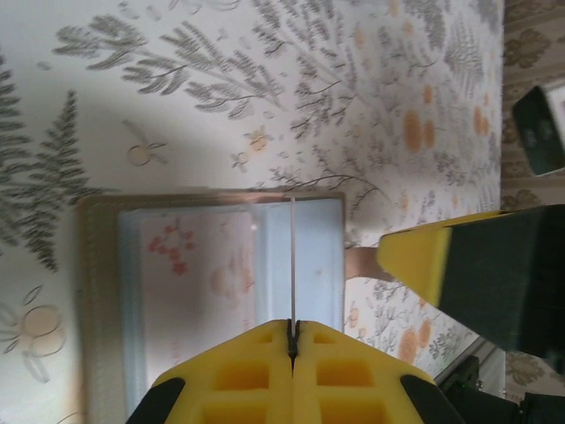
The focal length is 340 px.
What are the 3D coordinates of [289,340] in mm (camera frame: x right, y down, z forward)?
(1, 29, 78)

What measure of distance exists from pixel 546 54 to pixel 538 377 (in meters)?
0.555

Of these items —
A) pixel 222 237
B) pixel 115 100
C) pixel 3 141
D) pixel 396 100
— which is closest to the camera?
pixel 3 141

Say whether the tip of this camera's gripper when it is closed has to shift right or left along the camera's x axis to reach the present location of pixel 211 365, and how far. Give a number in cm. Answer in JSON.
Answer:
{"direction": "left", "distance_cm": 1.7}

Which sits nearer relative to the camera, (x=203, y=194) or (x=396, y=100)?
(x=203, y=194)

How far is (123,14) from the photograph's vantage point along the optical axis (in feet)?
0.425

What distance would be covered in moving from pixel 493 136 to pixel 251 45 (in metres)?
0.493

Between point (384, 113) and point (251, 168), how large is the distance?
0.152 metres

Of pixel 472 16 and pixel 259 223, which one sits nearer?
pixel 259 223

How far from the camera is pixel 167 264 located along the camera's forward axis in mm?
136

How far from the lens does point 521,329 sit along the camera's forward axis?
0.138 metres

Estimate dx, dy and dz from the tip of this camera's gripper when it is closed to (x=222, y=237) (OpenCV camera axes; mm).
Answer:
(-30, -23, 59)

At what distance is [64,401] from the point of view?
118 mm

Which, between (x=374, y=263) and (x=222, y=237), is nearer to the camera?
(x=222, y=237)

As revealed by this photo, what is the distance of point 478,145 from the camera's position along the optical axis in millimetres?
473

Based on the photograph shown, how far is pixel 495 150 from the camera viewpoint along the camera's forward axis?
54.1cm

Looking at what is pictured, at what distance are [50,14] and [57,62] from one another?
1.5cm

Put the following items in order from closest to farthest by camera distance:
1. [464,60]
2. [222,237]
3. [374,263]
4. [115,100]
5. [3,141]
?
[3,141]
[115,100]
[222,237]
[374,263]
[464,60]

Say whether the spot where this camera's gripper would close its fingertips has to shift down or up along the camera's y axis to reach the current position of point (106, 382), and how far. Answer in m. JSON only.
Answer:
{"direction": "down", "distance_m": 0.028}

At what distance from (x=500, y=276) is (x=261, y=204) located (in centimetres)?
11.0

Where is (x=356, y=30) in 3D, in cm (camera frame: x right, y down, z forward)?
(5.1, -13.1, 24.6)

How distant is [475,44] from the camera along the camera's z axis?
45.7 centimetres

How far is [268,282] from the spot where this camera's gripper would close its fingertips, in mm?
83

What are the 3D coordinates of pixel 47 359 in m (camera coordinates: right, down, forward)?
(-0.080, 0.049, 0.114)

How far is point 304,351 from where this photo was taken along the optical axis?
0.073 m

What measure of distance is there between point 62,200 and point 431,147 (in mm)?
332

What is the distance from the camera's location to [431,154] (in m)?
0.352
